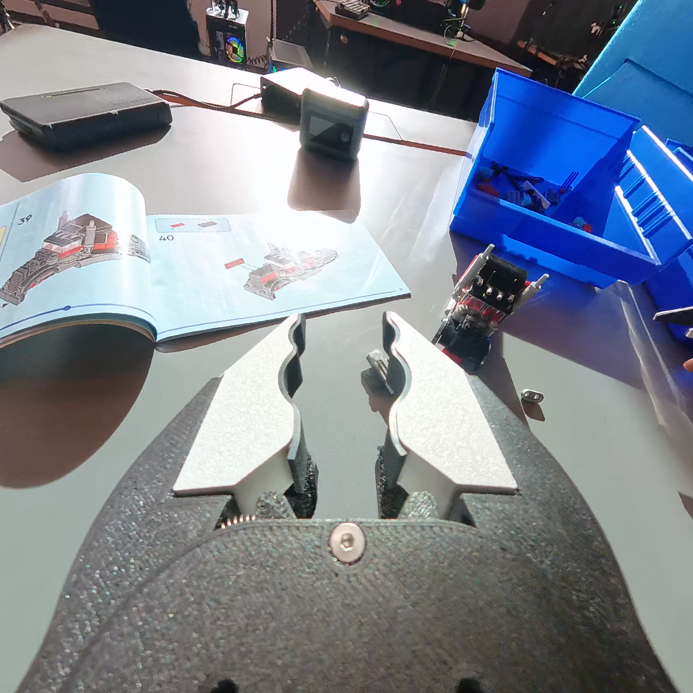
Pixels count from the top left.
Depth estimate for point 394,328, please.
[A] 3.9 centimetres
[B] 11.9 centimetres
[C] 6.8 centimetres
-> [B] 11.9 centimetres
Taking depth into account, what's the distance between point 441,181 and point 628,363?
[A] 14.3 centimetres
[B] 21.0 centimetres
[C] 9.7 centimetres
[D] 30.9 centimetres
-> [D] 30.9 centimetres
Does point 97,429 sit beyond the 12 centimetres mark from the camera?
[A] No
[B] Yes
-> [B] Yes
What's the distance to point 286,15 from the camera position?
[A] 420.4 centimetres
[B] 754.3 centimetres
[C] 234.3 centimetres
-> [C] 234.3 centimetres
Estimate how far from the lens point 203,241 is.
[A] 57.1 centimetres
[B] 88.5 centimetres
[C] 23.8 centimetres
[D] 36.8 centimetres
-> [C] 23.8 centimetres
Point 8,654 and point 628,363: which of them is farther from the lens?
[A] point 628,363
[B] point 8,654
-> [A] point 628,363
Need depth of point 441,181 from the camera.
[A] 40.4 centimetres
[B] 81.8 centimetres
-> [A] 40.4 centimetres
